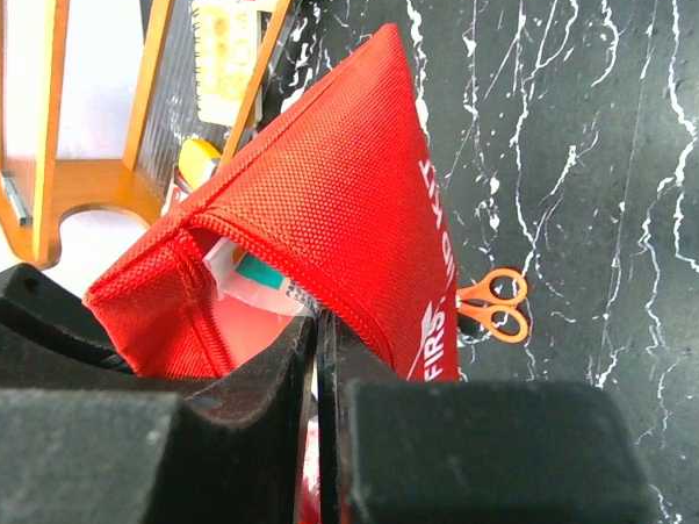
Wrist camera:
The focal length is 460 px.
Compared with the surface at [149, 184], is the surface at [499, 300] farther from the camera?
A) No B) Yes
A

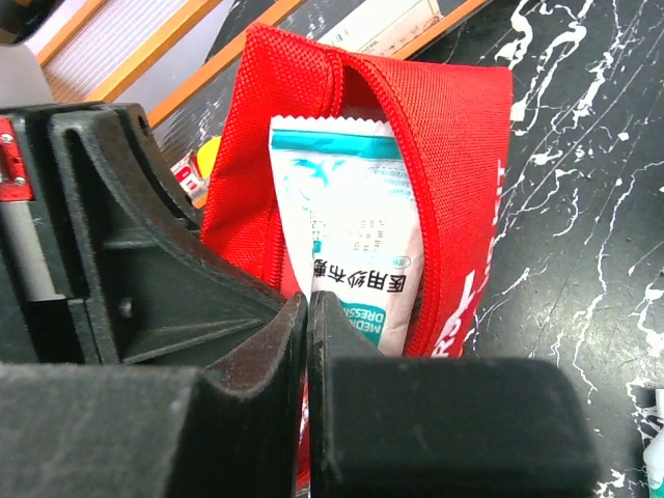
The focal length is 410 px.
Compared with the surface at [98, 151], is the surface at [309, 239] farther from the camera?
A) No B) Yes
B

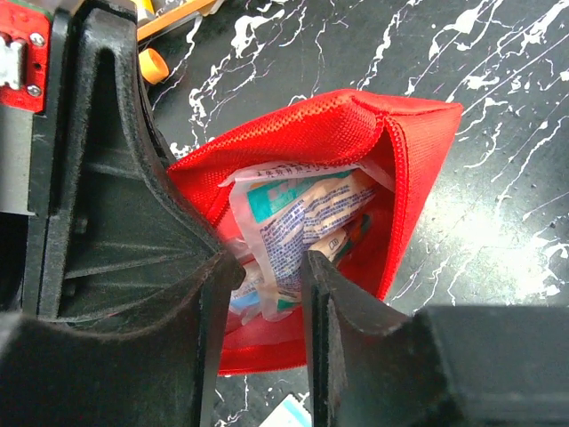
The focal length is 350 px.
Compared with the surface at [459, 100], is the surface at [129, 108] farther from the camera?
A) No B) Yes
A

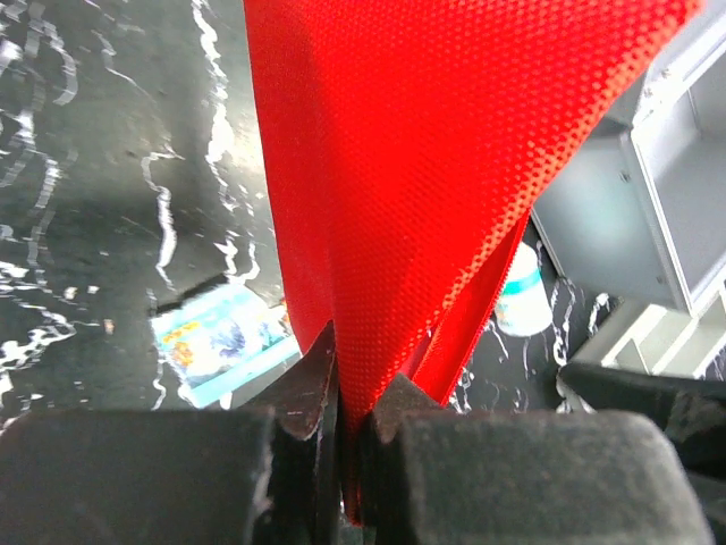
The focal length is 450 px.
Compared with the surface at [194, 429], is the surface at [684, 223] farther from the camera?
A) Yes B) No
A

